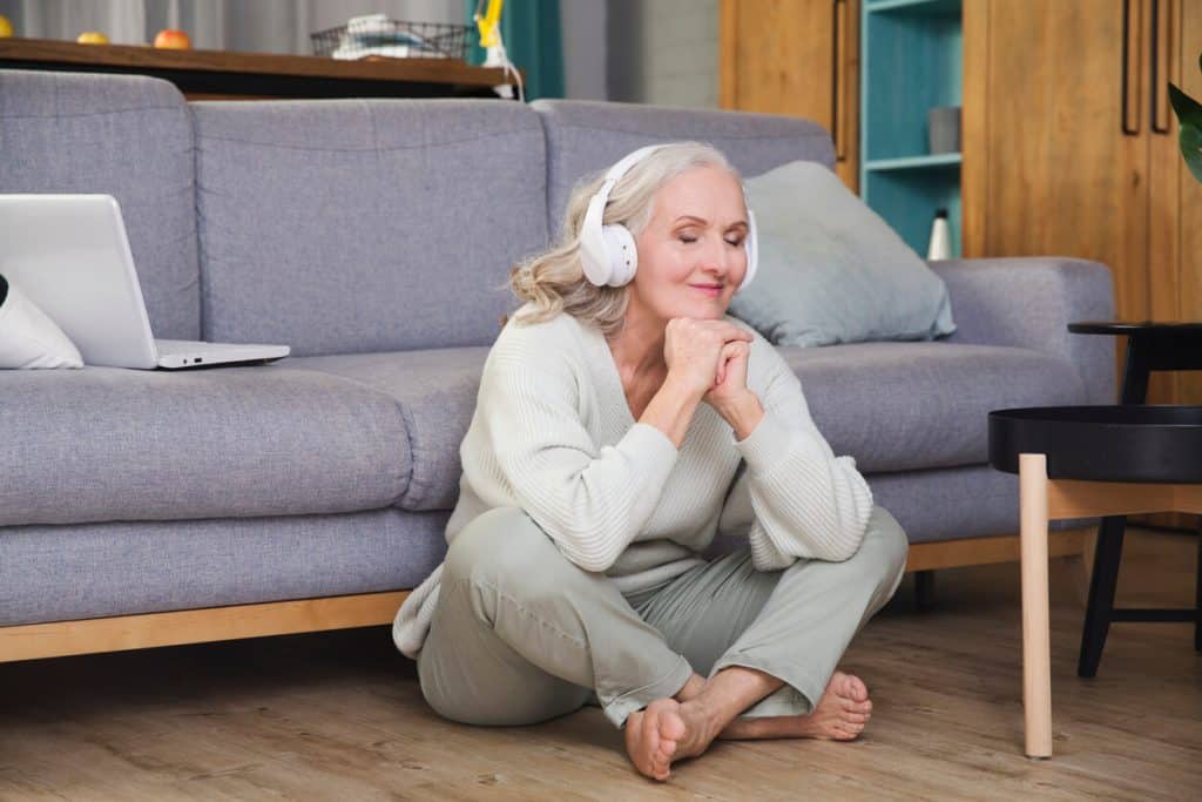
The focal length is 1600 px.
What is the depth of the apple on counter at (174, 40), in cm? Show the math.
Opposite edges: (153, 41), (190, 42)
Actual span ≈ 9.4 cm
Span in the image = sqrt((190 - 153)^2 + (42 - 41)^2) = 37 px
Depth = focal length * actual span / span in the image = 1600 * 9.4 / 37 = 406.5 cm
